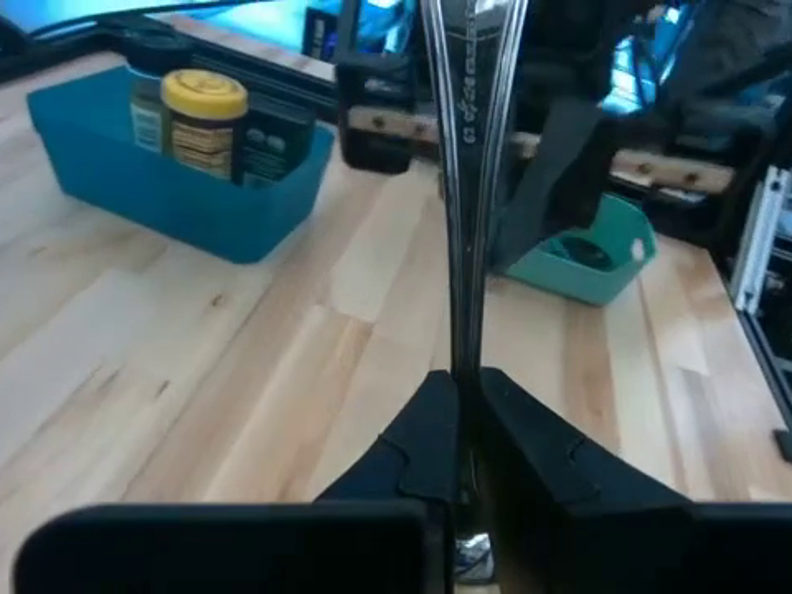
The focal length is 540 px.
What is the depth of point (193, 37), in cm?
66.0
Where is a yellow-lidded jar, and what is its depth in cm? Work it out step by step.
Position in the image: (203, 96)
Opposite edges: (187, 164), (211, 71)
Size in pixels = √((211 − 187)² + (164 − 71)²) = 96 px
True size ≈ 6.1 cm
Distance from the camera = focal length × true size / size in pixels = 540 × 6.1 / 96 = 34.3 cm
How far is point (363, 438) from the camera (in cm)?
30.0
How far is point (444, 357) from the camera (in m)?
0.366
